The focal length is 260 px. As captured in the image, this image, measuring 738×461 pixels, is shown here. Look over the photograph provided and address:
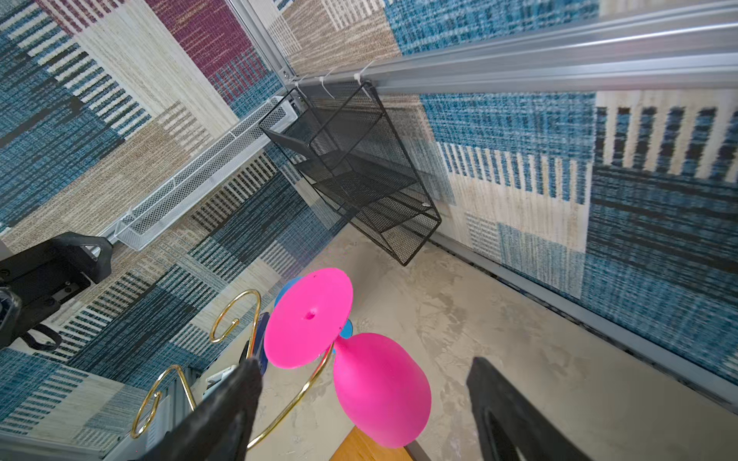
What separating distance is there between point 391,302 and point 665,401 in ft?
1.327

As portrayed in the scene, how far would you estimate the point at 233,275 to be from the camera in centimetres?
77.5

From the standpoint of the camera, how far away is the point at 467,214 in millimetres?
508

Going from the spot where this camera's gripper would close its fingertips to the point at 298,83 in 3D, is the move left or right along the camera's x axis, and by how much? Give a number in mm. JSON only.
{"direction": "left", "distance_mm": 144}

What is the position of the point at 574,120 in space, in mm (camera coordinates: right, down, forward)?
(201, -96, 248)

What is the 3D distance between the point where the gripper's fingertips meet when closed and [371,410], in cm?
16.6

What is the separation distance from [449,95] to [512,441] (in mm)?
359

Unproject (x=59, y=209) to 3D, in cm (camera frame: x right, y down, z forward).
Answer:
(-63.1, -3.4, 53.6)

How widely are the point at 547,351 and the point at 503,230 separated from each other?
185mm

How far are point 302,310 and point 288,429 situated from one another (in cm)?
45.4

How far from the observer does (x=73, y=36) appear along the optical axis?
1.552 feet

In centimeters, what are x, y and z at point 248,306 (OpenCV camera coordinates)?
(-37.4, 24.0, 84.0)

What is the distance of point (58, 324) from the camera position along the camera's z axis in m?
0.596

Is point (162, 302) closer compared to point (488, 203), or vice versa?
point (488, 203)

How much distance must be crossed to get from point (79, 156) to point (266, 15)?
467mm

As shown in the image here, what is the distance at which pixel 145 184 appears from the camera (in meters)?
0.598

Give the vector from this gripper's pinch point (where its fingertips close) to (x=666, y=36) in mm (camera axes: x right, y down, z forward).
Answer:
(161, -145, 43)

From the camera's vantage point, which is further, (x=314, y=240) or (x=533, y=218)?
(x=314, y=240)

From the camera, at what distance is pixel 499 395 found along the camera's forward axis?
0.075 metres

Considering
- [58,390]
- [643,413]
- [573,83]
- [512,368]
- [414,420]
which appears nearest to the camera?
[573,83]

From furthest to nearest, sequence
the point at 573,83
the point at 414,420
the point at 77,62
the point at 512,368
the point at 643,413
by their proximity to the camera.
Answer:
the point at 77,62, the point at 512,368, the point at 643,413, the point at 414,420, the point at 573,83

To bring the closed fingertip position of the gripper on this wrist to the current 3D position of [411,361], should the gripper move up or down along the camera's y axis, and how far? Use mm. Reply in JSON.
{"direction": "down", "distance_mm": 73}

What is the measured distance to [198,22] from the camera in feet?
1.828

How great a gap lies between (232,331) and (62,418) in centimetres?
41.0

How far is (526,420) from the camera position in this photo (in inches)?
2.60

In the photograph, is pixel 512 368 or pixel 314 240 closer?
pixel 512 368

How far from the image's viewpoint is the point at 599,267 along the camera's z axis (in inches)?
13.69
